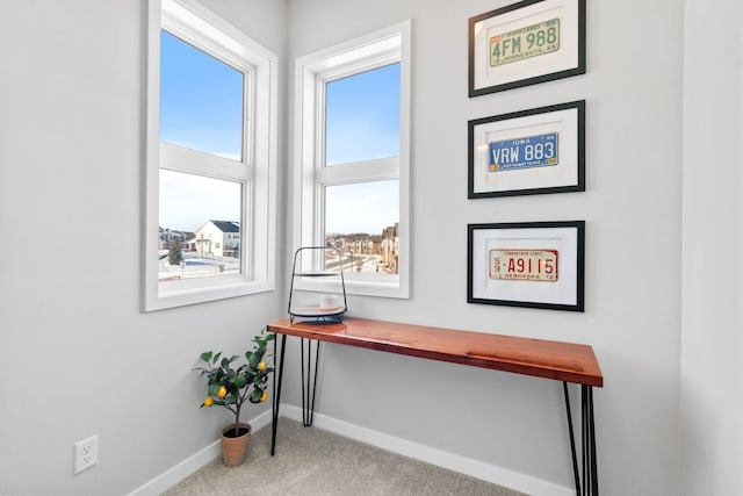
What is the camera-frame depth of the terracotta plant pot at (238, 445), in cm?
174.4
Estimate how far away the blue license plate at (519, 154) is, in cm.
156.2
